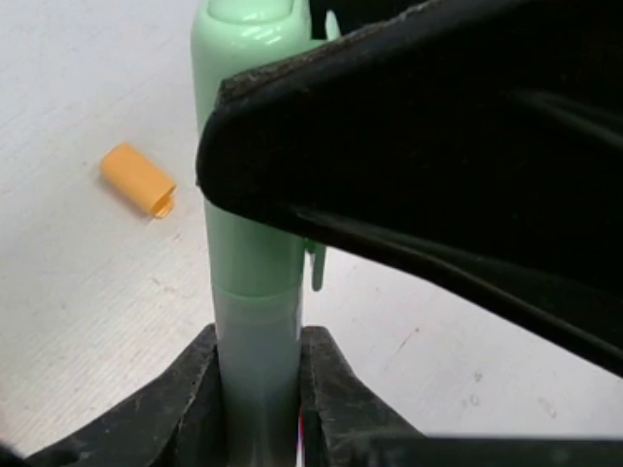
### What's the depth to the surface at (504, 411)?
0.40 metres.

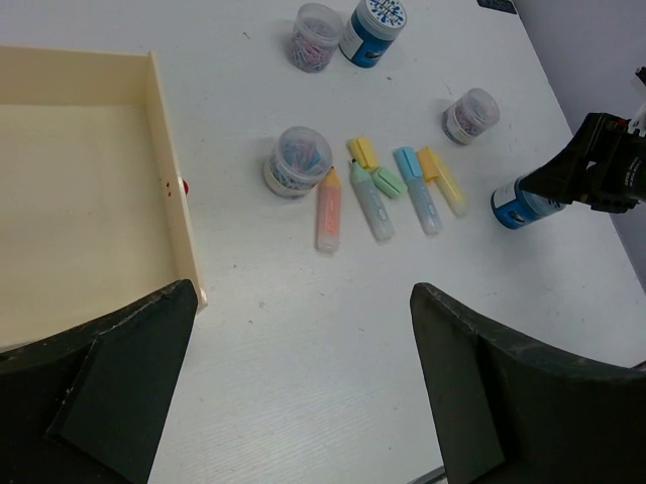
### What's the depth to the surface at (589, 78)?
0.73 metres.

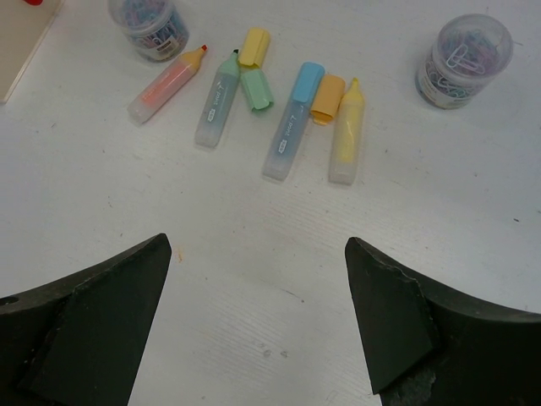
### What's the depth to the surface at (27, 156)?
0.35 metres.

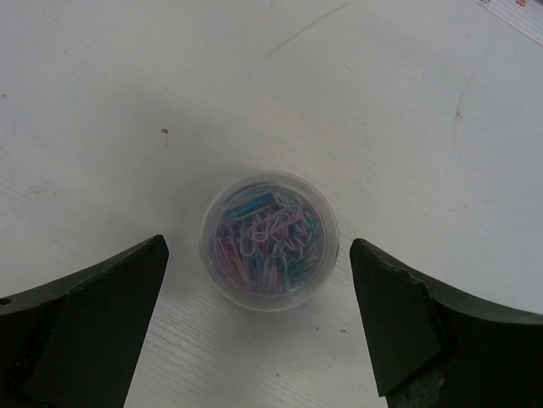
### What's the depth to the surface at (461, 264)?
0.20 metres.

